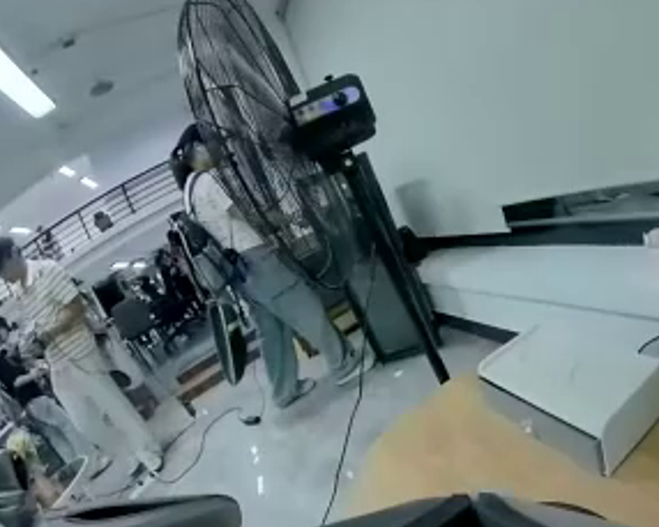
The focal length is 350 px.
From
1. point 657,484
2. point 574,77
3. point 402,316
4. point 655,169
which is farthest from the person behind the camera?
point 402,316

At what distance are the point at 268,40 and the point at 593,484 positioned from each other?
1068 millimetres

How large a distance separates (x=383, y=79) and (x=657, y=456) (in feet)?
6.543

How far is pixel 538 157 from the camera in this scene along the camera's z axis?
1.088 metres

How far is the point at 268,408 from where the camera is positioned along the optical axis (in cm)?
215.5

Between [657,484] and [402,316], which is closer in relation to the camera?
[657,484]

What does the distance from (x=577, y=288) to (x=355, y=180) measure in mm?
751

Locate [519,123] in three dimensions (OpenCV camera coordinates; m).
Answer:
(0.621, -0.532, 1.106)

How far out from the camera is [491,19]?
1.040 m

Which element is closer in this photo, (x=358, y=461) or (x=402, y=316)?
(x=358, y=461)

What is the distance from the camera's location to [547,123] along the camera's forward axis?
995 millimetres

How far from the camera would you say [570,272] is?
1.010 meters

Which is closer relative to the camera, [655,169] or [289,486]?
[655,169]

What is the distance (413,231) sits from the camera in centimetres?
223.2

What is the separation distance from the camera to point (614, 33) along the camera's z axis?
0.668m

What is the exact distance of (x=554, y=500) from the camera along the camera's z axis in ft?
0.883

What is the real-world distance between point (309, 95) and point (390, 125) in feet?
4.068

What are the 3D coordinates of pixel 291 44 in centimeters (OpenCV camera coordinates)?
(-40.2, -173.3, 283.7)

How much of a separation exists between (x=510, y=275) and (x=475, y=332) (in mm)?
518

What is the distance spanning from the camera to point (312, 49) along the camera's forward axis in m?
2.493

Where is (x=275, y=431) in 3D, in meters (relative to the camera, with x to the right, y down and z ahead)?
(-0.338, 0.878, 1.843)

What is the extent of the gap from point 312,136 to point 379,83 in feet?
4.226

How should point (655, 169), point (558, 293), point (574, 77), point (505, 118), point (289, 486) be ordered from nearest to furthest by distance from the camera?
point (655, 169) < point (574, 77) < point (558, 293) < point (505, 118) < point (289, 486)
